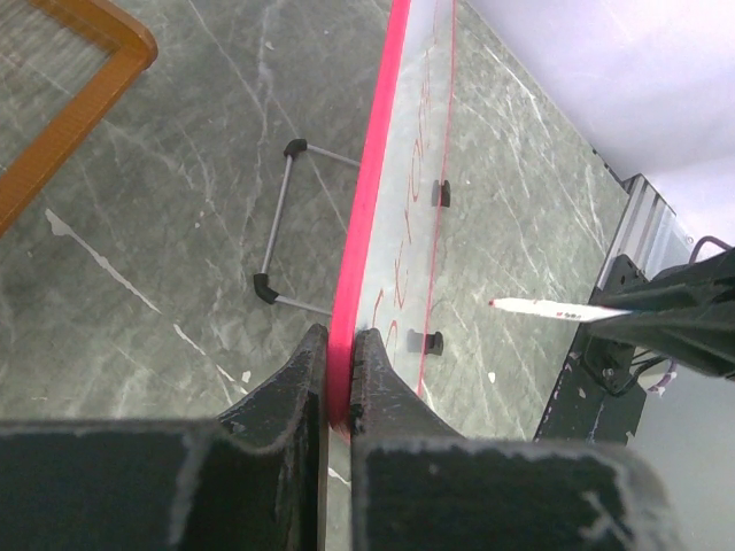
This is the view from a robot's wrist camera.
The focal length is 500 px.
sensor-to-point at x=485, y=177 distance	58 cm.
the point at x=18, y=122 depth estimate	34 cm.
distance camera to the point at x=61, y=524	3 cm.
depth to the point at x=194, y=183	39 cm.
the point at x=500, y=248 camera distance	55 cm.
